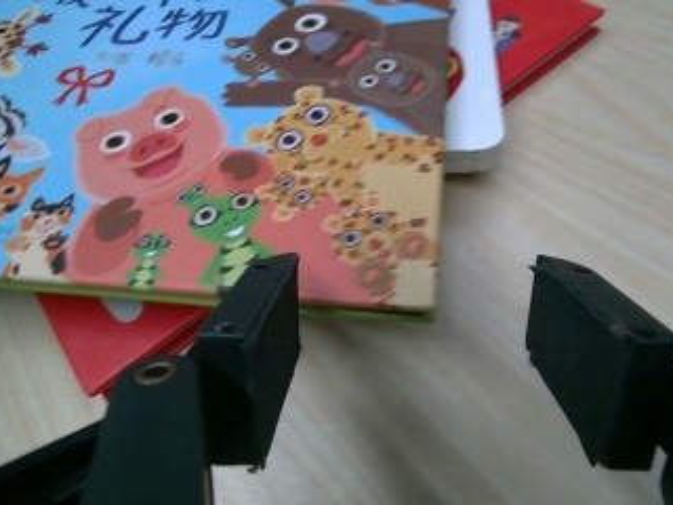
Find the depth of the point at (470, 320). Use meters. 0.138 m or so.
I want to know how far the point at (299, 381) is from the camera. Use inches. It's roughly 5.3 in from the lens.
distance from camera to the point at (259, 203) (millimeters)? Close to 127 mm.
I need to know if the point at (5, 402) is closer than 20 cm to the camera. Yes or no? yes
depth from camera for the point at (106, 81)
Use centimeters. Looks like 17.4 cm.
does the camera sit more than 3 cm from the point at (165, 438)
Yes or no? yes
